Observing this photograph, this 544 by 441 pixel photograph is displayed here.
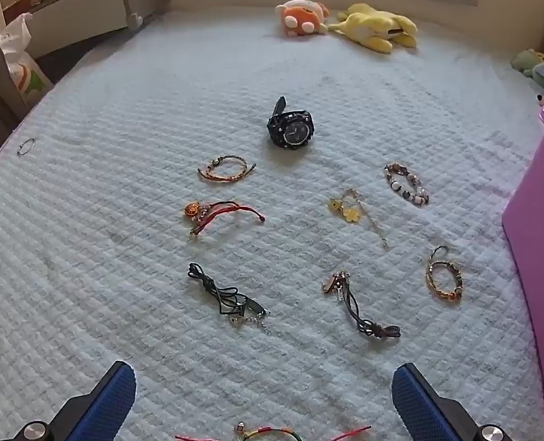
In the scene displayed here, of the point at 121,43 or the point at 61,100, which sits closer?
the point at 61,100

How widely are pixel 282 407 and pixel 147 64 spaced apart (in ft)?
2.65

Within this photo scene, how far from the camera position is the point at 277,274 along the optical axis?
33.2 centimetres

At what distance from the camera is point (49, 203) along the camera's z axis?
0.42 metres

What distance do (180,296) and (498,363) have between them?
356 mm

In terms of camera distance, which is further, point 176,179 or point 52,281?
point 176,179

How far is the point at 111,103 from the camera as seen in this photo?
0.59m

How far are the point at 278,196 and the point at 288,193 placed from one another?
1.4 cm

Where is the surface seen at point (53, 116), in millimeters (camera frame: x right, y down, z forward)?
(-492, -264, 586)

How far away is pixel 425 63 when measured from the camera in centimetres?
74.8

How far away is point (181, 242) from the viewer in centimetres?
36.3

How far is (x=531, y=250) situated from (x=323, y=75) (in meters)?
0.52

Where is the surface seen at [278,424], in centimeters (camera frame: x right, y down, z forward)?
(0.6, 17.5, 23.6)

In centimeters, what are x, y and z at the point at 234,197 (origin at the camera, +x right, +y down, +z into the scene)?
(-4.7, -3.0, 40.5)

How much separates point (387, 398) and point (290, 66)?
658 mm

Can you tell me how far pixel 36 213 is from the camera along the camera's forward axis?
40.5 cm

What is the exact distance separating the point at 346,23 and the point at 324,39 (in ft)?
0.29

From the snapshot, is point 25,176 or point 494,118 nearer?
point 25,176

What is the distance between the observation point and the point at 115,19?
2.545 ft

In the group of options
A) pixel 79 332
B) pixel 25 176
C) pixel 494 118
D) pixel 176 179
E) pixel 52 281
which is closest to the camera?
pixel 79 332

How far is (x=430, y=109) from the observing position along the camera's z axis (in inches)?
22.54

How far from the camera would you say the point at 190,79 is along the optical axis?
63.2 cm

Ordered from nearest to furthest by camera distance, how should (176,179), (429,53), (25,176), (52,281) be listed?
(52,281)
(176,179)
(25,176)
(429,53)
